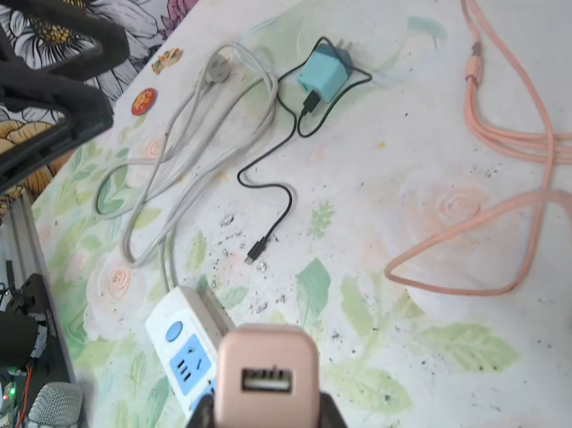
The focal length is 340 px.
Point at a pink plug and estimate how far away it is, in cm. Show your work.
Position in the image: (266, 371)
Edge pixels: (214, 414), (319, 414)
Size in the image = 319 - 214 = 105 px
True size ≈ 2.5 cm
Depth = focal length · true size / size in the image = 340 · 2.5 / 105 = 8.1 cm
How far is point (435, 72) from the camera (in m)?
0.306
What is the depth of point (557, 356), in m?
0.198
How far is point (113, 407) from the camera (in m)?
0.342
